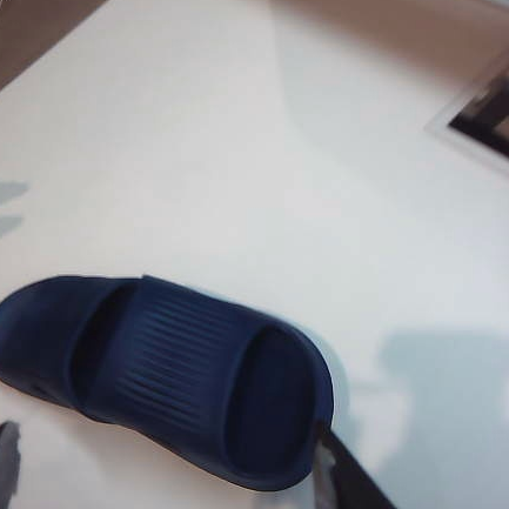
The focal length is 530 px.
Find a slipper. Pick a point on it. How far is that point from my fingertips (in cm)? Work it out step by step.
Where the fingertips would meet: pixel (166, 433), depth ~ 9.6 cm
Slipper: pixel (171, 362), depth ~ 34.5 cm
Forward = object depth - fingertip depth = 34.5 - 9.6 = 24.9 cm
Right of the fingertips ~ -2.0 cm
Down from the fingertips ~ 5.2 cm
Straight-line distance = sqrt(forward**2 + right**2 + down**2) = sqrt(24.9**2 + (-2.0)**2 + 5.2**2) = 25.5 cm
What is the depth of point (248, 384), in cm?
35.4
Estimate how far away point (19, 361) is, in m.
0.452
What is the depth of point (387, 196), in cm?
46.5
